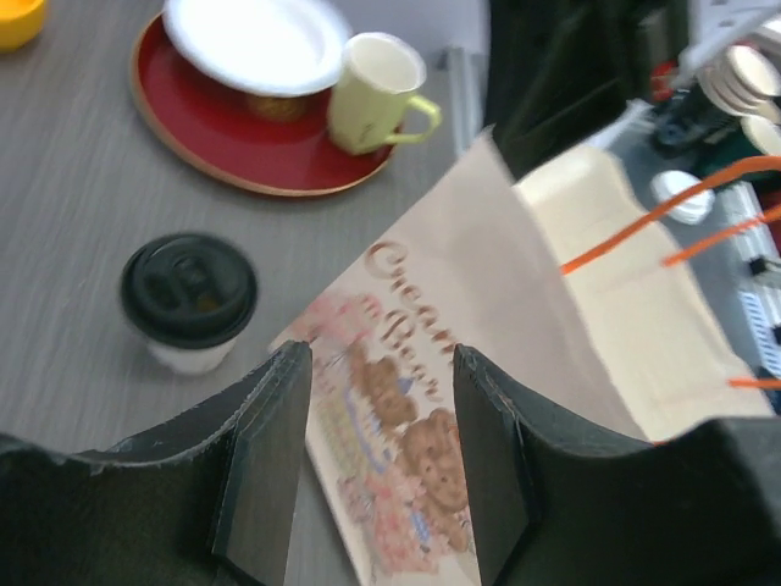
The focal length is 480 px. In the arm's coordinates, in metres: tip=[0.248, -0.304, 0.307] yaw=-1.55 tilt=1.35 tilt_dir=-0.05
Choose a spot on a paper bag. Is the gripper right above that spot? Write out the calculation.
Paper bag: pixel (465, 271)
Spot straight below the gripper: (280, 468)
Offset right in the picture ≈ 0.055 m
Offset up in the picture ≈ 0.062 m
Picture right, in the arm's axes = (cos(yaw), sin(yaw)) = (cos(-1.55), sin(-1.55)) = (0.021, -1.000)
Picture up, in the arm's axes = (-sin(yaw), cos(yaw)) = (1.000, 0.021)
Move = offset right * picture right + offset up * picture up = 0.055 * (0.021, -1.000) + 0.062 * (1.000, 0.021) = (0.063, -0.054) m
Target = tip + move = (0.248, -0.304) + (0.063, -0.054) = (0.311, -0.358) m
Length of the move = sqrt(0.063^2 + (-0.054)^2) = 0.083 m
Lined up (within 0.02 m)? 0.083 >= 0.02, so no
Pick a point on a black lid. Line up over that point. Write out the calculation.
Black lid: pixel (188, 292)
Spot straight below the gripper: (280, 468)
Offset right in the picture ≈ -0.080 m
Offset up in the picture ≈ 0.092 m
Picture right, in the arm's axes = (cos(yaw), sin(yaw)) = (cos(-1.55), sin(-1.55)) = (0.021, -1.000)
Picture up, in the arm's axes = (-sin(yaw), cos(yaw)) = (1.000, 0.021)
Move = offset right * picture right + offset up * picture up = -0.080 * (0.021, -1.000) + 0.092 * (1.000, 0.021) = (0.090, 0.082) m
Target = tip + move = (0.248, -0.304) + (0.090, 0.082) = (0.338, -0.222) m
Length of the move = sqrt(0.090^2 + 0.082^2) = 0.122 m
Already lined up (within 0.02 m)? 0.122 >= 0.02, so no
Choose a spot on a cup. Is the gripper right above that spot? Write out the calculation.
Cup: pixel (383, 73)
Spot straight below the gripper: (280, 468)
Offset right in the picture ≈ 0.060 m
Offset up in the picture ≈ 0.386 m
Picture right, in the arm's axes = (cos(yaw), sin(yaw)) = (cos(-1.55), sin(-1.55)) = (0.021, -1.000)
Picture up, in the arm's axes = (-sin(yaw), cos(yaw)) = (1.000, 0.021)
Move = offset right * picture right + offset up * picture up = 0.060 * (0.021, -1.000) + 0.386 * (1.000, 0.021) = (0.387, -0.052) m
Target = tip + move = (0.248, -0.304) + (0.387, -0.052) = (0.635, -0.356) m
Length of the move = sqrt(0.387^2 + (-0.052)^2) = 0.390 m
Lined up (within 0.02 m)? 0.390 >= 0.02, so no
